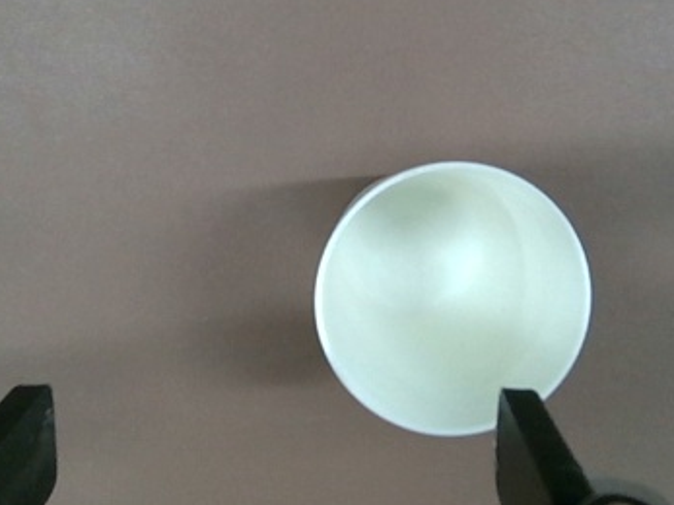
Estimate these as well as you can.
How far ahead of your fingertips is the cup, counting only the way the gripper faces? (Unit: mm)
124 mm
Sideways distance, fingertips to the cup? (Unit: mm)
60 mm to the right
